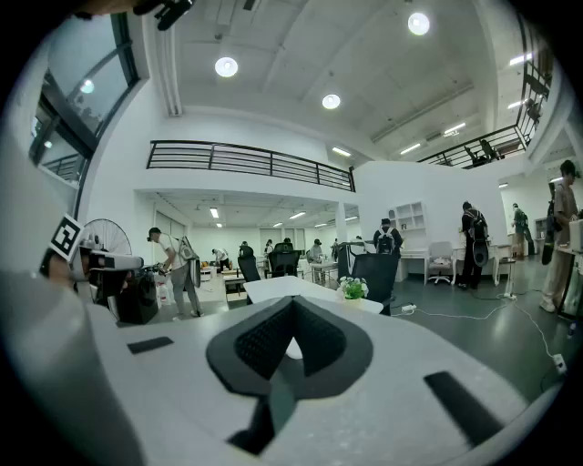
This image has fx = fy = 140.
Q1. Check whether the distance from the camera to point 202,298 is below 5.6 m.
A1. Yep

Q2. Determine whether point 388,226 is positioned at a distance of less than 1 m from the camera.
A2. Nope

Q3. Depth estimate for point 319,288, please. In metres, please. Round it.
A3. Roughly 1.1 m

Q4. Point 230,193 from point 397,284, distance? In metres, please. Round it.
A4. Roughly 4.6 m

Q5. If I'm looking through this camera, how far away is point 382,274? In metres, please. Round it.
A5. Roughly 1.1 m

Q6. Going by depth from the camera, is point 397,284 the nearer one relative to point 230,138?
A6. Yep

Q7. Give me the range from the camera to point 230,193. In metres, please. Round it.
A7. Roughly 3.0 m

